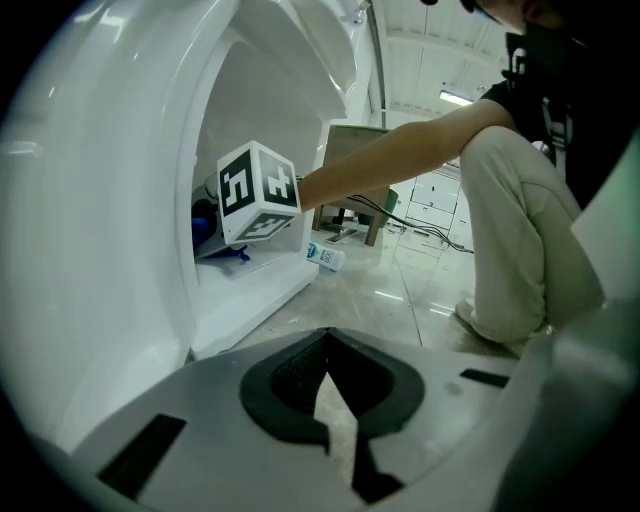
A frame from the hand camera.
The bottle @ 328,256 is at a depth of 47.3 cm.
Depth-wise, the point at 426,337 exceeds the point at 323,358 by 15.1 cm.
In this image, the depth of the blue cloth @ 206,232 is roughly 18.8 cm.
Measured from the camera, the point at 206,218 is 19.1 cm away.
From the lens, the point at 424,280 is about 53.2 cm away.
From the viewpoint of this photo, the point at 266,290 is 23.9 cm away.
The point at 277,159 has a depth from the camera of 13.9 cm.
